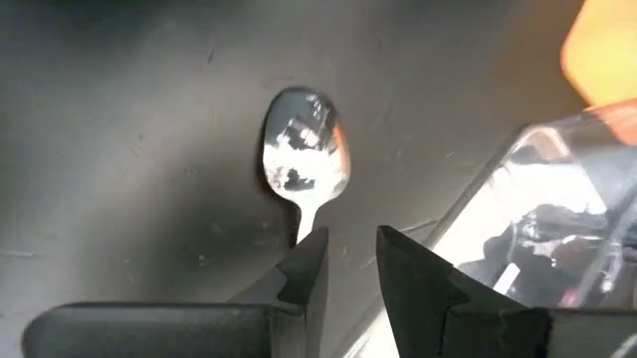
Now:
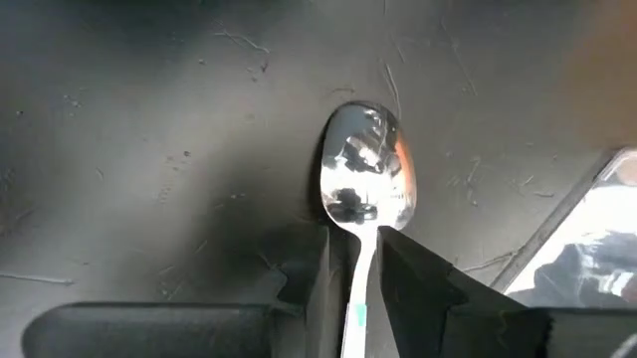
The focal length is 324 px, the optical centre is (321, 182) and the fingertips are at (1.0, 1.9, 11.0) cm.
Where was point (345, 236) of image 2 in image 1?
[289, 206]
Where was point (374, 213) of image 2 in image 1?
[312, 185]
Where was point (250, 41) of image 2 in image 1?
[194, 37]
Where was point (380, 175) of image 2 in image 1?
[319, 153]
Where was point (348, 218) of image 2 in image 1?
[289, 189]
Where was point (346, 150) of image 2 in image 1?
[289, 131]
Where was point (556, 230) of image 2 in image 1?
[476, 194]
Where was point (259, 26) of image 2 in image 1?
[202, 23]
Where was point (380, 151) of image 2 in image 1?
[320, 133]
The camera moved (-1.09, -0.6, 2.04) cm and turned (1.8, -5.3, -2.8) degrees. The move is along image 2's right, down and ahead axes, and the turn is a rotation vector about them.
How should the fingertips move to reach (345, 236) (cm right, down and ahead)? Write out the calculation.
Same point in image 1: (289, 206)
Lens distortion: small
With the camera's turn undone = (289, 206) rotated by (-1.8, 5.3, 2.8) degrees = (318, 215)
Shift in x = 318 − 345 = -27 px
Pixels from centre = 318 − 321 = -3 px
Depth = (focal length × move right − pixels from centre × move ahead) ÷ shift = (324 × (-1.09) − (-3) × 2.04) ÷ (-27) = (-353.16 − (-6.12)) ÷ (-27) = -347.04 ÷ (-27) = 12.9 cm
Right of the camera = (x − centre x) × depth ÷ focal length = (345 − 321) × 12.9 ÷ 324 = 1.0 cm
Down from the camera = (y − centre y) × depth ÷ focal length = (236 − 182) × 12.9 ÷ 324 = 2.1 cm
From the fingertips = (right, down, depth) − fingertips = (1.0, 2.1, 12.9) − (1.0, 1.9, 11.0) = (0.0, 0.2, 1.9) cm
If I closed now, would that point be between the fingertips? no
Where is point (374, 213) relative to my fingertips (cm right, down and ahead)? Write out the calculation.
Same point in image 1: (312, 185)
Lens distortion: small
With the camera's turn undone = (312, 185) rotated by (-1.8, 5.3, 2.8) degrees = (342, 195)
Shift in x = 342 − 374 = -32 px
Pixels from centre = 342 − 321 = 21 px
Depth = (focal length × move right − pixels from centre × move ahead) ÷ shift = (324 × (-1.09) − 21 × 2.04) ÷ (-32) = (-353.16 − 42.84) ÷ (-32) = -396 ÷ (-32) = 12.4 cm
Right of the camera = (x − centre x) × depth ÷ focal length = (374 − 321) × 12.4 ÷ 324 = 2.0 cm
Down from the camera = (y − centre y) × depth ÷ focal length = (213 − 182) × 12.4 ÷ 324 = 1.2 cm
From the fingertips = (right, down, depth) − fingertips = (2.0, 1.2, 12.4) − (1.0, 1.9, 11.0) = (1.0, -0.7, 1.4) cm
If I closed now, would that point be between the fingertips? no
